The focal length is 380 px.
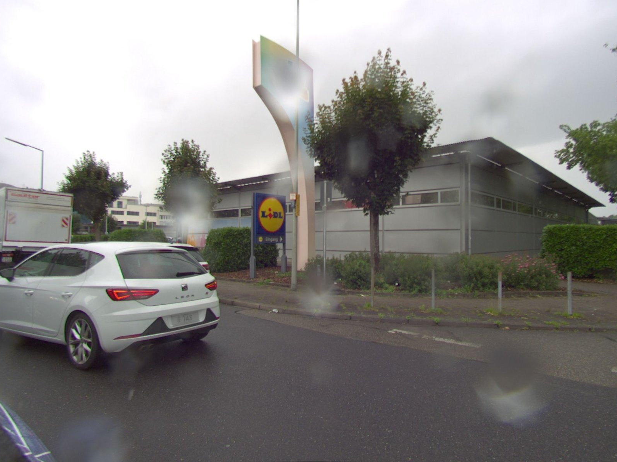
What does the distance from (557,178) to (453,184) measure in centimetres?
1066

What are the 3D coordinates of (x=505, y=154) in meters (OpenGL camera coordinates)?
(8.45, 3.17, -16.31)

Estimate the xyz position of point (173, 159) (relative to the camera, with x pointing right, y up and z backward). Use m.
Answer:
(-6.99, 3.58, -20.04)

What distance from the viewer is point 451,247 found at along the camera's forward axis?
52.1 ft

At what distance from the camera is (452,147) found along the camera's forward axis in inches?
586

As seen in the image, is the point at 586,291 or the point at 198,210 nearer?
the point at 586,291

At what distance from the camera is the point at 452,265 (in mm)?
11163

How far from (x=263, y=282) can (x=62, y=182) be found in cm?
2269

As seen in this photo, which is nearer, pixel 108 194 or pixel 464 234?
pixel 464 234

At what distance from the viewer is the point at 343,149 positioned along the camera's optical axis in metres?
10.8

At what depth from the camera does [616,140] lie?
24.0m

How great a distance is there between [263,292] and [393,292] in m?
3.57

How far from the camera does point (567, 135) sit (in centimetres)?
2837

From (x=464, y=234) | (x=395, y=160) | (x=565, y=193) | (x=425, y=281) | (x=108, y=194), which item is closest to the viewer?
(x=425, y=281)

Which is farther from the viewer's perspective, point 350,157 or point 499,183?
point 499,183

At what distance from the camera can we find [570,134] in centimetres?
2709

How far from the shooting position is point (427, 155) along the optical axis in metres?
12.3

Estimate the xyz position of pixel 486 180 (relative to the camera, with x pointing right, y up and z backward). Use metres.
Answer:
(8.19, 2.25, -17.48)

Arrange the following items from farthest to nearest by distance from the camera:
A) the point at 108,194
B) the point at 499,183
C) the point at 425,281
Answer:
the point at 108,194 > the point at 499,183 > the point at 425,281

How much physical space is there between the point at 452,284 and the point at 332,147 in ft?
16.5

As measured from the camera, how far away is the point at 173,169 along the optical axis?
781 inches

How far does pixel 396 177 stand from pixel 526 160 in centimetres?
954

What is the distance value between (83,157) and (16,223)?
39.3 feet
